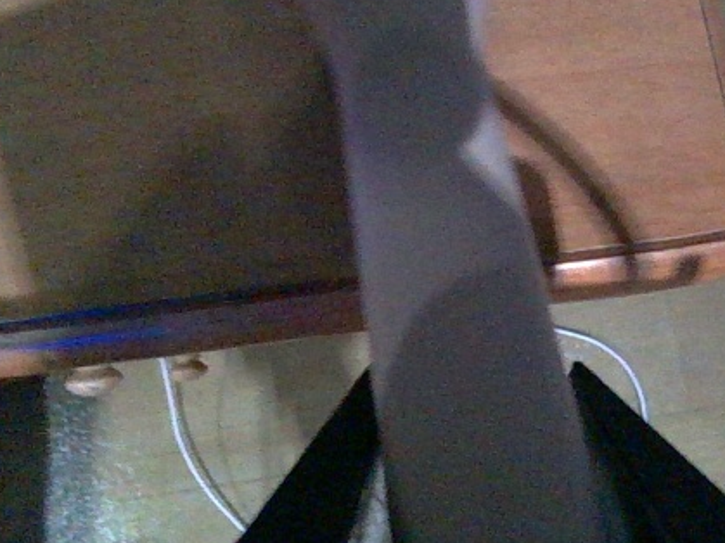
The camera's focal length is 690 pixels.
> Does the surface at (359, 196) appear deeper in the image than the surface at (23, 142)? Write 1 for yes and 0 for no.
0
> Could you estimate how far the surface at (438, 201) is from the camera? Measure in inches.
Approx. 3.5 inches.
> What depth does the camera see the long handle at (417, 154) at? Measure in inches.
Approx. 3.6 inches.
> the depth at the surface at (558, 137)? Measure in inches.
Approx. 6.2 inches.
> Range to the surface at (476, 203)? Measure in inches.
Approx. 3.4 inches.
